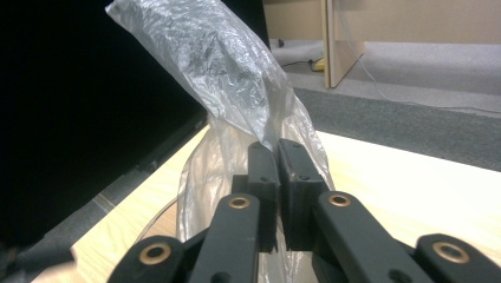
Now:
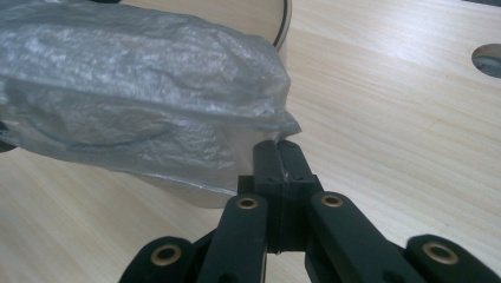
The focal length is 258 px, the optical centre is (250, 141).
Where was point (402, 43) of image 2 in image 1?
[443, 213]
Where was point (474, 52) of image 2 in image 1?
out of view
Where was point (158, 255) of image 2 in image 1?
on the gripper
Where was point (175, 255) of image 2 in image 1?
on the gripper
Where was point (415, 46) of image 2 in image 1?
[458, 218]
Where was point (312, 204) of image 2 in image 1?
on the gripper
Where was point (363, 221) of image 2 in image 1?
on the gripper
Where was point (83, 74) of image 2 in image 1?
out of view
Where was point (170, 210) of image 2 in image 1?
out of view
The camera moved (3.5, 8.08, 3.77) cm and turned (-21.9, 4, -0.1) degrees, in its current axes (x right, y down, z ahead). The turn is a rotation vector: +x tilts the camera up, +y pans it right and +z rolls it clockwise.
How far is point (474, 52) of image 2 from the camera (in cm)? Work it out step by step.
Same point in image 1: out of view, so can't triangulate
Depth by eye ~ 28.5 cm
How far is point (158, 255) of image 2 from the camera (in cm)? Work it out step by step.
Same point in image 1: it moves with the camera, so can't triangulate
Depth by eye ~ 5.6 cm
